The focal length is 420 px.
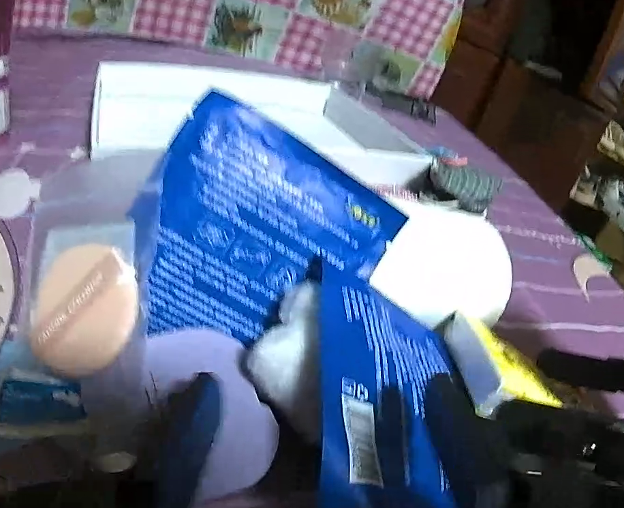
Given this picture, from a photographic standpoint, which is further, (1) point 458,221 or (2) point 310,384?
(1) point 458,221

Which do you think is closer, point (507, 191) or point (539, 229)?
point (539, 229)

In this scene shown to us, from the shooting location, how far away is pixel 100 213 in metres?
0.15

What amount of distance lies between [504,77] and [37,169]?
0.80 m

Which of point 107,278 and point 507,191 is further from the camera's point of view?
point 507,191

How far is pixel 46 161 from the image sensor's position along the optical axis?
0.26 m

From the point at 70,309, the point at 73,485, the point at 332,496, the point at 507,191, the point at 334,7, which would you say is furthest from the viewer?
the point at 334,7

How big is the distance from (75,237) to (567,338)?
0.32 metres

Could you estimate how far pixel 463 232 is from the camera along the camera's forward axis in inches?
8.07

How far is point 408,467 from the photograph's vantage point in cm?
11.5

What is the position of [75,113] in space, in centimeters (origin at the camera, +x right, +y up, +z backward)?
(-22.4, 13.5, -33.5)

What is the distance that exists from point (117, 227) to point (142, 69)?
0.29 m

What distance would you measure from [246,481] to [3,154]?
29.8 cm

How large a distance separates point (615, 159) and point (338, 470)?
58.75 inches

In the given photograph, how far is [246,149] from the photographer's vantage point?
0.15 metres

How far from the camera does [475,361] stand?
161 mm

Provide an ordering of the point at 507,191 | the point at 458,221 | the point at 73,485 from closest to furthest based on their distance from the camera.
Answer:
the point at 73,485
the point at 458,221
the point at 507,191

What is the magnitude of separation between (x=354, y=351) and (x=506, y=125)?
0.82 metres

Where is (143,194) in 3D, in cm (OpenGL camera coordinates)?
(-6.4, 2.3, -14.8)

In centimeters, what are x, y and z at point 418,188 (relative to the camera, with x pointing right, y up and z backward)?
(8.8, 5.4, -33.4)

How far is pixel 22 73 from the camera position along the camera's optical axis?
0.40 m

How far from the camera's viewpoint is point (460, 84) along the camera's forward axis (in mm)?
735

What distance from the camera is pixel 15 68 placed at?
1.337 feet
